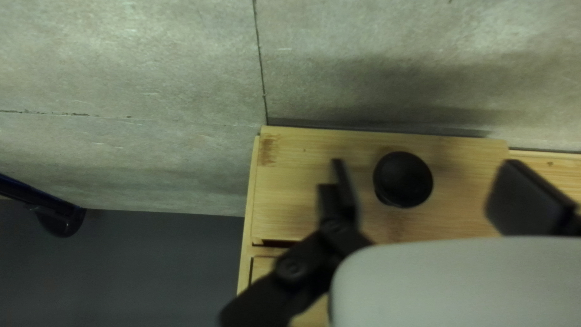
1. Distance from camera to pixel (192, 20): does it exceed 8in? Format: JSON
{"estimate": false}
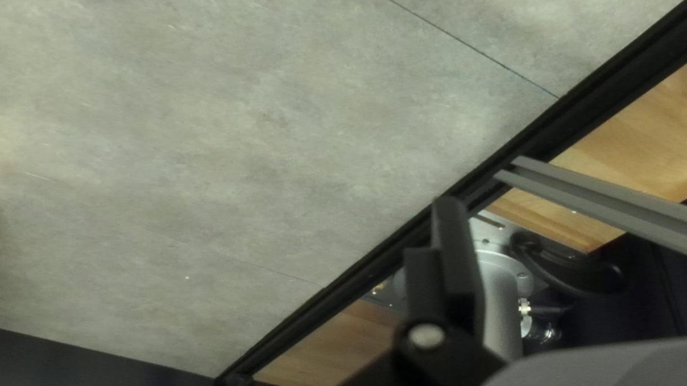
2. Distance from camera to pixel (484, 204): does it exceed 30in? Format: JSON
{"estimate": false}
